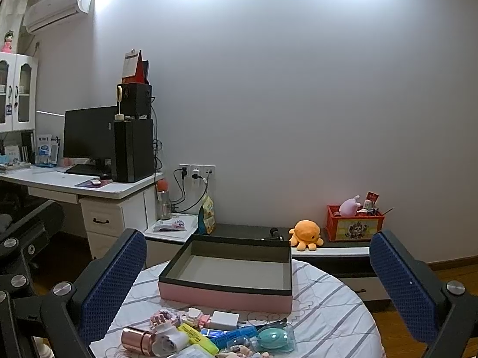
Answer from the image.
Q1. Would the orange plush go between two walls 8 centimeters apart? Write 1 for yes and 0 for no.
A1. 0

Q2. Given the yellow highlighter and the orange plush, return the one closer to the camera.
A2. yellow highlighter

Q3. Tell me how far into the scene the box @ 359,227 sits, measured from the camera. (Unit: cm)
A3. 143

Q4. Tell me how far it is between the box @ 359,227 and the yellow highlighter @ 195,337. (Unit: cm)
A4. 128

